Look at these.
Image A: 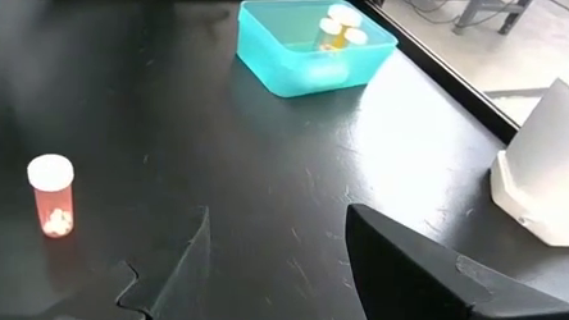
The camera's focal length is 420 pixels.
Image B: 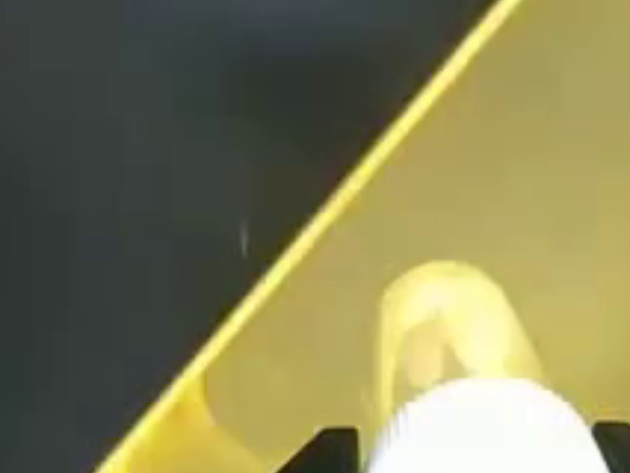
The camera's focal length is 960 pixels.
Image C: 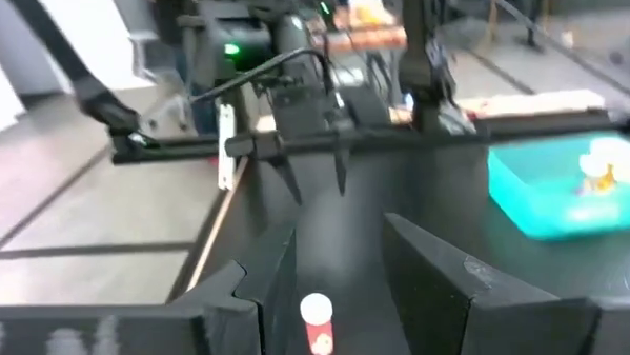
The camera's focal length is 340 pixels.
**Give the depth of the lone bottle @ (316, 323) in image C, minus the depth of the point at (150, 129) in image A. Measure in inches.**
-4.4

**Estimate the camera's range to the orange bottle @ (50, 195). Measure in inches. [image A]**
10.2

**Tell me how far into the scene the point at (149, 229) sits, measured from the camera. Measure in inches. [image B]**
9.7

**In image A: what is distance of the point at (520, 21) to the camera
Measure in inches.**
149.2

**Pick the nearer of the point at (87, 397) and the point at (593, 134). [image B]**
point at (593, 134)

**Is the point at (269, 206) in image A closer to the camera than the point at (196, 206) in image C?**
yes

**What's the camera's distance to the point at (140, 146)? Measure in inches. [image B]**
9.5

